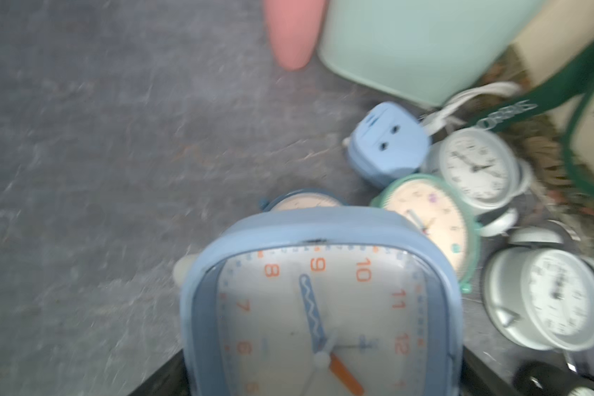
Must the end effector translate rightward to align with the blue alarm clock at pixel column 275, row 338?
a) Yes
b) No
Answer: b) No
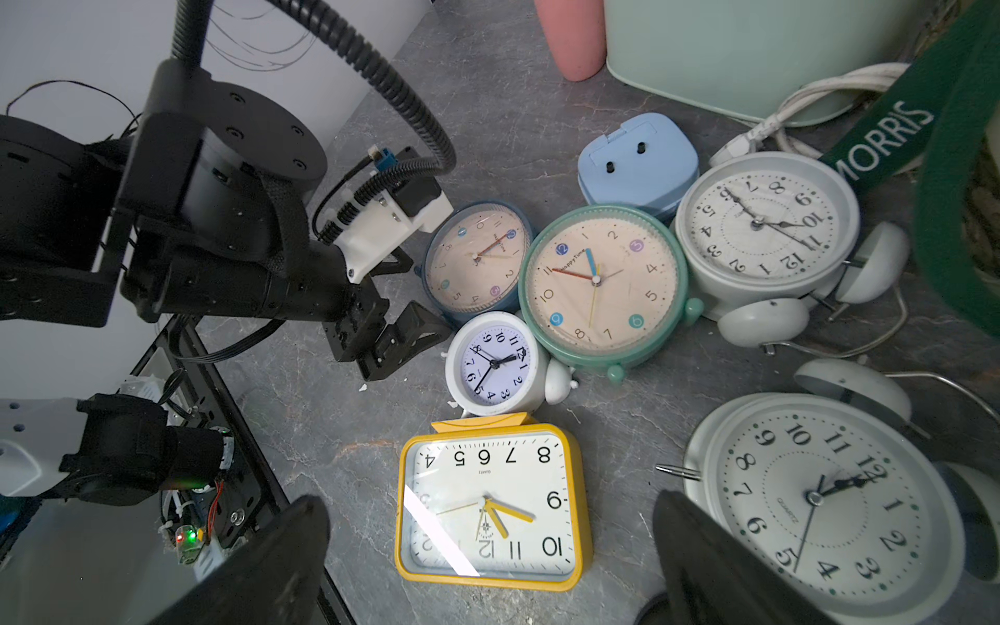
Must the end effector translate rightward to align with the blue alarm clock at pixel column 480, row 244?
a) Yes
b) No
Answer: b) No
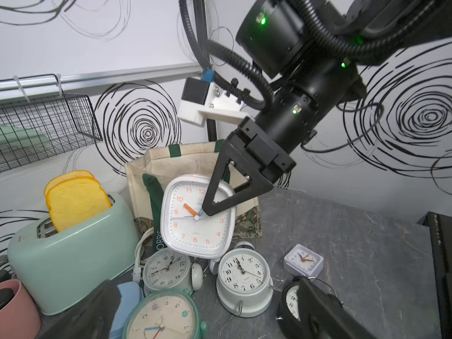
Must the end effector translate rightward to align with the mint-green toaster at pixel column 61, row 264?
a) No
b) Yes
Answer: a) No
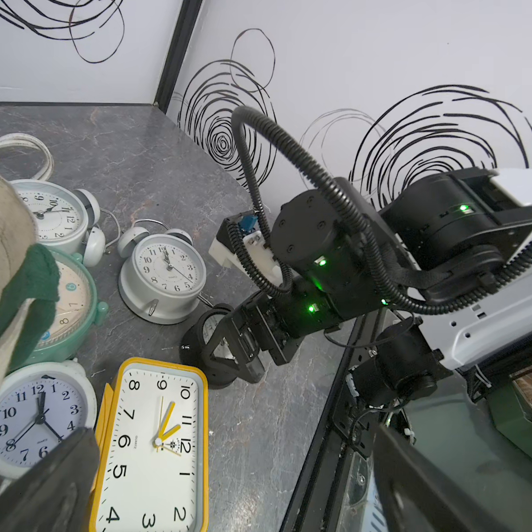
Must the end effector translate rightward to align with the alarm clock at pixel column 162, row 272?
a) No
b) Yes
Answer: a) No
